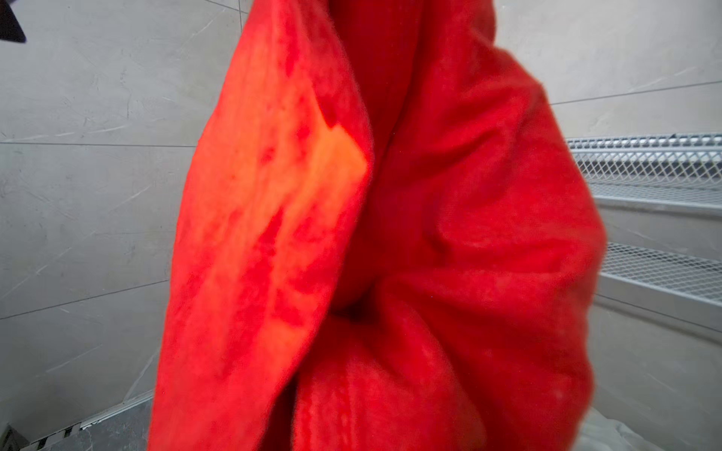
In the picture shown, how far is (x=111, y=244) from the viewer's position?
0.47m

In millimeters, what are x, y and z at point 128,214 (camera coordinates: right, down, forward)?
(-409, -19, 474)

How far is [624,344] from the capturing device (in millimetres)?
352

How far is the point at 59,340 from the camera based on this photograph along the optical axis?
448 mm

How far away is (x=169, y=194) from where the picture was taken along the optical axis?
1.662 ft

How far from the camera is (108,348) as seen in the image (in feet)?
1.61

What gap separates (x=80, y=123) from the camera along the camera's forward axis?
0.41m

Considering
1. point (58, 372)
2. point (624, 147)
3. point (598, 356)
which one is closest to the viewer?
point (624, 147)

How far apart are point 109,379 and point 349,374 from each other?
2.269 ft

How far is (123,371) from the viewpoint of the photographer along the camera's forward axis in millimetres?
513

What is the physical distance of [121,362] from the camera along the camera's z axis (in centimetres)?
50.8

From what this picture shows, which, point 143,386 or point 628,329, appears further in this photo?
point 143,386

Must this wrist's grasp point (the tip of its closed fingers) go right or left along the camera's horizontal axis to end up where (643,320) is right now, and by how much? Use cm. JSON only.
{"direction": "right", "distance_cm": 39.6}

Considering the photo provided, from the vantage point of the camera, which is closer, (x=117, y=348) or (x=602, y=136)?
(x=602, y=136)

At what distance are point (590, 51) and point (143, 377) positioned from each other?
3.077 feet

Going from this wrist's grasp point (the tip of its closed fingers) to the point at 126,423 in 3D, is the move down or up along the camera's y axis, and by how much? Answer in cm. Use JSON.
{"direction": "down", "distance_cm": 26.7}

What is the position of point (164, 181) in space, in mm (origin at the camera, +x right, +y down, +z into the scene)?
(-358, -81, 498)

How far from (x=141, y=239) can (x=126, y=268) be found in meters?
0.06

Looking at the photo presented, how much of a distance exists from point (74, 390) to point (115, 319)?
0.14m

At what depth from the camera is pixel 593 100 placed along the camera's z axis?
1.111ft

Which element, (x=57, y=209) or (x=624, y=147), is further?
(x=57, y=209)

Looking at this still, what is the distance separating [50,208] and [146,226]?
127 mm

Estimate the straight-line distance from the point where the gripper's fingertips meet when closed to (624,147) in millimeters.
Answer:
433

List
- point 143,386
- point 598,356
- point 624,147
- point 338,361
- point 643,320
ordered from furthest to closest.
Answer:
1. point 143,386
2. point 598,356
3. point 643,320
4. point 624,147
5. point 338,361

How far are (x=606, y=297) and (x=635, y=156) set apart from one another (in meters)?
0.18

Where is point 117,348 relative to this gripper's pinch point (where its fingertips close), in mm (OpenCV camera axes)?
(-453, 180, 407)

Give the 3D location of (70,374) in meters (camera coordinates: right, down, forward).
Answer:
(-0.508, 0.259, 0.465)
